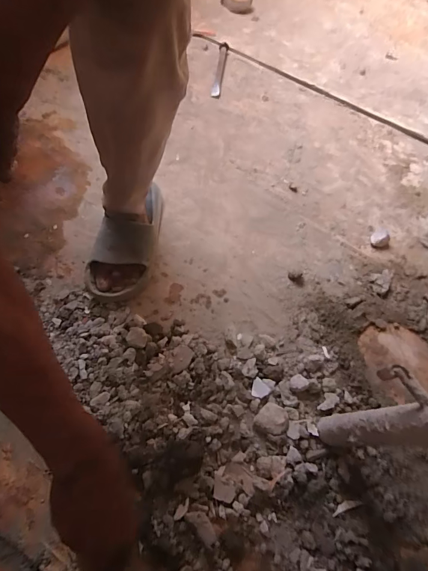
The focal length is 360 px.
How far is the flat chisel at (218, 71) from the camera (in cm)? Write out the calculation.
Endpoints: (225, 42), (214, 98)
True size ≈ 15.6 cm
Size in pixels = √((225 - 214)² + (98 - 42)²) = 57 px
Depth = focal length · true size / size in pixels = 360 · 15.6 / 57 = 98.5 cm
